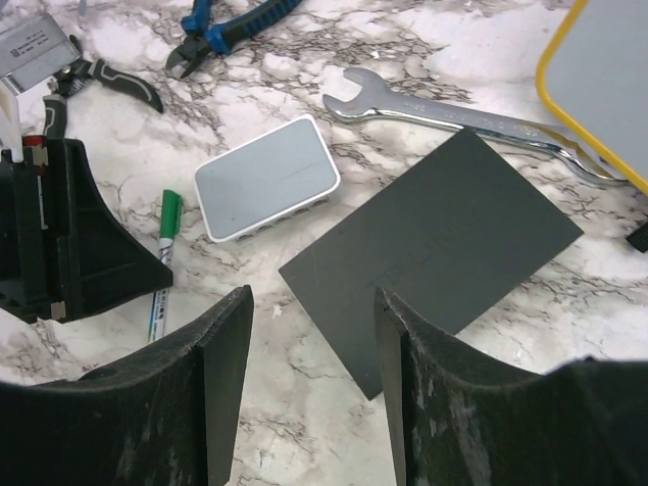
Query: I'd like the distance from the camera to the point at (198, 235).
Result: 31.5 cm
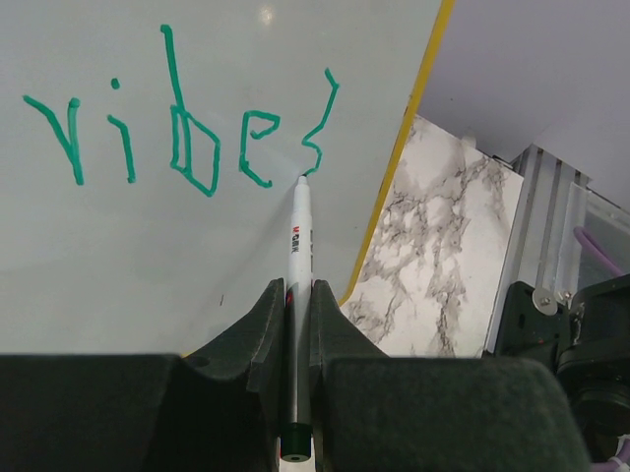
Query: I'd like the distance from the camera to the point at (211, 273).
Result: 22.0 cm
